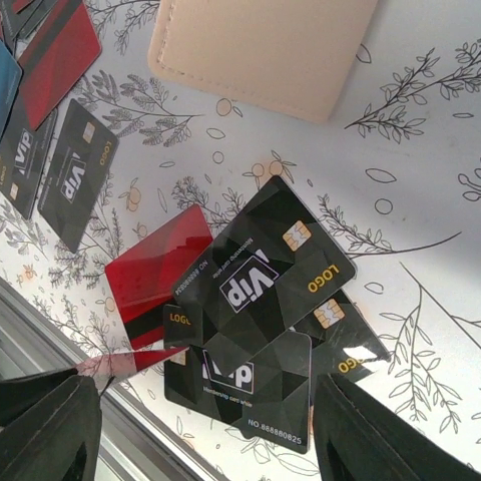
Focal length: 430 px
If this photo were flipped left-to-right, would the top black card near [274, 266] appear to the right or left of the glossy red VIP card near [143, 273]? left
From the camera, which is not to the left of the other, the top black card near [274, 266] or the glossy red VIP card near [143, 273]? the top black card
